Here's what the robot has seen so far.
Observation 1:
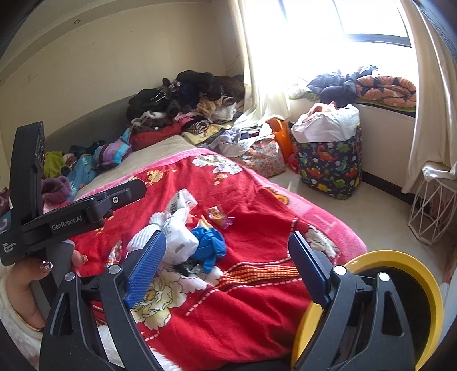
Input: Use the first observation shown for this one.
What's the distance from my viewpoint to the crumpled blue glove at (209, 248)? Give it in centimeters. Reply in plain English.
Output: The camera is separated from the crumpled blue glove at (209, 248) by 27 centimetres.
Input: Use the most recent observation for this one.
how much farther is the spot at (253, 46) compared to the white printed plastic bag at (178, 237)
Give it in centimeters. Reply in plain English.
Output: With the white printed plastic bag at (178, 237) set to zero depth, the spot at (253, 46) sits at 107 centimetres.
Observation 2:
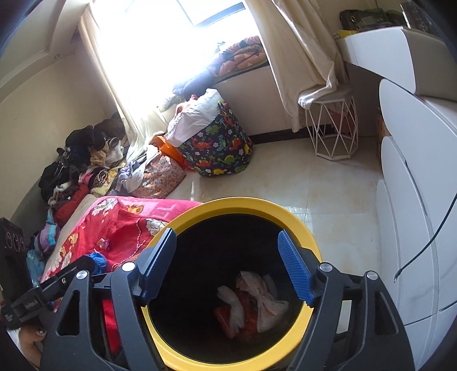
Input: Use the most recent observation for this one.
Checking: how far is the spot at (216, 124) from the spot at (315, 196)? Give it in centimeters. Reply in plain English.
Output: The straight-line distance between the spot at (216, 124) and the spot at (315, 196) is 77 centimetres.
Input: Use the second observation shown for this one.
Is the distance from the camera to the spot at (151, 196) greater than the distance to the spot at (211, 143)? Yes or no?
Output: yes
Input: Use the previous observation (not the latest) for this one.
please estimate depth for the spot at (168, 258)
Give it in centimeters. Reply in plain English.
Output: The camera is separated from the spot at (168, 258) by 25 centimetres.
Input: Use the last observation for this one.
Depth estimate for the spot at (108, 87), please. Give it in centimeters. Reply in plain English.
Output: The z-distance from the camera to the spot at (108, 87) is 136 centimetres.
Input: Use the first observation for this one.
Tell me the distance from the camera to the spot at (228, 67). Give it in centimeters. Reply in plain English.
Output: The camera's distance to the spot at (228, 67) comes out to 210 centimetres.
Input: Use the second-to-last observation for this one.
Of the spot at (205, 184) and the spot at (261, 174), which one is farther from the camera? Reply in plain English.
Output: Between the spot at (261, 174) and the spot at (205, 184), the object deeper in the scene is the spot at (261, 174).
